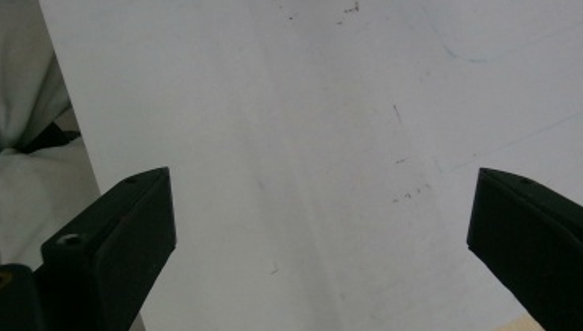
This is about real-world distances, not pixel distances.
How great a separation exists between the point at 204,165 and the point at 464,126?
0.211 metres

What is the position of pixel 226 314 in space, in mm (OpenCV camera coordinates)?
(-46, 107, 252)

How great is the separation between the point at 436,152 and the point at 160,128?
219 mm

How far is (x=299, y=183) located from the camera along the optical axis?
0.887 ft

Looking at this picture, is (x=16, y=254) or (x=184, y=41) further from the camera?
(x=16, y=254)

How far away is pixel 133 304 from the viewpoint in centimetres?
7.5

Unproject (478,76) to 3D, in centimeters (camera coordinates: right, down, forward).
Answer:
(15.7, -7.5, 29.5)

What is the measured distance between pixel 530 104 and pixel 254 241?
0.254 meters

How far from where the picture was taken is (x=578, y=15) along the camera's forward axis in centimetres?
31.0

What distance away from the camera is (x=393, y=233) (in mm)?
268

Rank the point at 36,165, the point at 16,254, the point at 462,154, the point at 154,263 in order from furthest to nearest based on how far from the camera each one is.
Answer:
the point at 36,165 → the point at 16,254 → the point at 462,154 → the point at 154,263

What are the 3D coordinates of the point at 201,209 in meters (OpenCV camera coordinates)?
(-0.068, 0.033, 0.263)

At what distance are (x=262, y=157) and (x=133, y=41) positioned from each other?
0.465ft

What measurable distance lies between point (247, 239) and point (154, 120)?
11.8 centimetres

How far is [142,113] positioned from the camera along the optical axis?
272 mm

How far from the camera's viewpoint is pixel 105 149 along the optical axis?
0.875ft

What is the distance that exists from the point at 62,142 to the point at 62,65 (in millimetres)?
255

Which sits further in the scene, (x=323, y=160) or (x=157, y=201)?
(x=323, y=160)

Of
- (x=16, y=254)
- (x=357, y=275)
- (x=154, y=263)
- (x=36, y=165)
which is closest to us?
(x=154, y=263)

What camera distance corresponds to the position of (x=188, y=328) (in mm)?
249

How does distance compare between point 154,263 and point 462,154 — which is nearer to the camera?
point 154,263

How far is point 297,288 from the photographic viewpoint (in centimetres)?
25.7

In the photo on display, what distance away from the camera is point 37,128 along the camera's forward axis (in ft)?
1.528
